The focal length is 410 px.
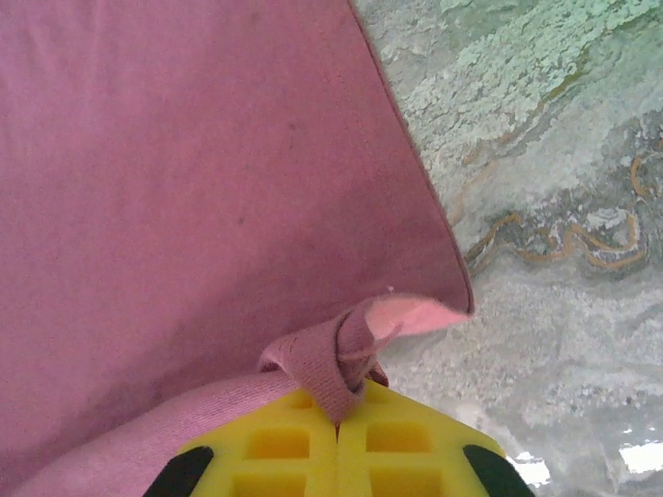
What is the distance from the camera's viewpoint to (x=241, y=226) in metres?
0.19

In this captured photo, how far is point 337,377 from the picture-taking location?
0.08 m

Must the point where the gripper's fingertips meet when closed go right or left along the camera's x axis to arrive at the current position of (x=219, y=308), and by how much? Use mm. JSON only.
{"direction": "left", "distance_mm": 57}

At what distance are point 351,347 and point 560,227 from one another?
3.79 inches

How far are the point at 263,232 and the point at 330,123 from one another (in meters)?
0.06

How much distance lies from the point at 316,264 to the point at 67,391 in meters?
0.19

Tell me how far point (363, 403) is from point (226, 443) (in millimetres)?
27

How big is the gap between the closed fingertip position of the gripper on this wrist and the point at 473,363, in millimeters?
82

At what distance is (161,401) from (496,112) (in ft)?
0.70

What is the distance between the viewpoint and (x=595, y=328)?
139 mm

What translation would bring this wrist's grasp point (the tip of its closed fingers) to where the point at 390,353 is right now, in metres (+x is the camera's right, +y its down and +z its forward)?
(0.023, 0.008, 0.074)

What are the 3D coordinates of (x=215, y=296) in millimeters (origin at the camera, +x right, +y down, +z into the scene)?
(-58, 24, 199)

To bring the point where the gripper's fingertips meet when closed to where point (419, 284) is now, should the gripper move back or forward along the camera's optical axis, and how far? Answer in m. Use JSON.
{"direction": "forward", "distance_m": 0.067}

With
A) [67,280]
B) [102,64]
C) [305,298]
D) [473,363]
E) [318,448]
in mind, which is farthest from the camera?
[67,280]

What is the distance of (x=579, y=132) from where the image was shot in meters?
0.14

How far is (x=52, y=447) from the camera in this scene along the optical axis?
25.2cm

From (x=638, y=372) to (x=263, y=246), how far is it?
151mm

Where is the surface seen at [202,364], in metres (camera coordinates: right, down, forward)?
(-0.066, 0.059, 0.205)

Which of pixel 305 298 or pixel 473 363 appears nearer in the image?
pixel 473 363

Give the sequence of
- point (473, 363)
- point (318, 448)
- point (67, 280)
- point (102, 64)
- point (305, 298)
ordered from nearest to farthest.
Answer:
point (318, 448)
point (473, 363)
point (305, 298)
point (102, 64)
point (67, 280)

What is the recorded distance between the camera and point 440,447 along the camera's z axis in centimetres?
6.2

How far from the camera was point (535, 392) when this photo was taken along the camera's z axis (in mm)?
147

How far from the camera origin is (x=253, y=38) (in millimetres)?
182

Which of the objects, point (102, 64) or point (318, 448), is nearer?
point (318, 448)

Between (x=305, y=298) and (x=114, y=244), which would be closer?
(x=305, y=298)

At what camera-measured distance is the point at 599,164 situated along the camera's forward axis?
0.445ft

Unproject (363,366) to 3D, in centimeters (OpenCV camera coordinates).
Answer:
(0.7, 2.6, 8.8)
